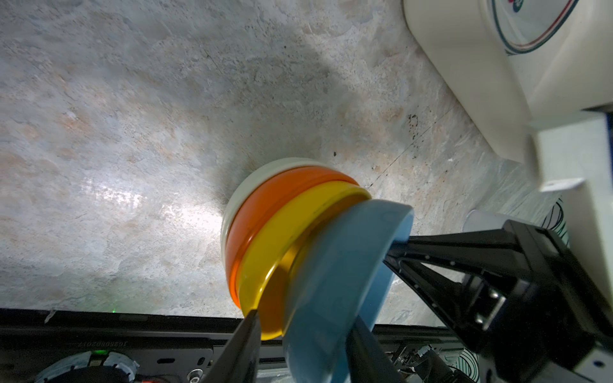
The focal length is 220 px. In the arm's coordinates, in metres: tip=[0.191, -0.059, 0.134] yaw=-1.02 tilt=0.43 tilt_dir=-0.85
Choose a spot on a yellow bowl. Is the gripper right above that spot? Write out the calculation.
Yellow bowl: pixel (318, 205)
Going straight down, the gripper lands at: (299, 321)
Gap right in the image ~ 0.025 m
Gap up in the image ~ 0.035 m
Image right, in the arm's axes = (cos(yaw), sin(yaw)) = (cos(-1.02), sin(-1.02)) = (0.523, -0.852)
Image up, in the arm's axes = (-sin(yaw), cos(yaw)) = (0.852, 0.523)
Move = gap right * image right + gap up * image up = 0.025 * (0.523, -0.852) + 0.035 * (0.852, 0.523) = (0.043, -0.003) m
Goal = tip + move = (0.191, -0.059) + (0.043, -0.003) = (0.234, -0.062) m
Length of the move = sqrt(0.043**2 + (-0.003)**2) = 0.043 m
Lined up (within 0.02 m)? 0.043 >= 0.02, so no
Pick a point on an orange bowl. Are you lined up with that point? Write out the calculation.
Orange bowl: pixel (294, 181)
Going straight down, the gripper lands at: (299, 321)
Gap right in the image ~ 0.019 m, ignoring height (the point only appears left of the landing spot because of the viewpoint)
Gap up in the image ~ 0.043 m
Image right, in the arm's axes = (cos(yaw), sin(yaw)) = (cos(-1.02), sin(-1.02)) = (0.523, -0.852)
Image up, in the arm's axes = (-sin(yaw), cos(yaw)) = (0.852, 0.523)
Move = gap right * image right + gap up * image up = 0.019 * (0.523, -0.852) + 0.043 * (0.852, 0.523) = (0.047, 0.006) m
Goal = tip + move = (0.191, -0.059) + (0.047, 0.006) = (0.238, -0.053) m
Length of the move = sqrt(0.047**2 + 0.006**2) = 0.047 m
Lined up (within 0.02 m)? 0.047 >= 0.02, so no
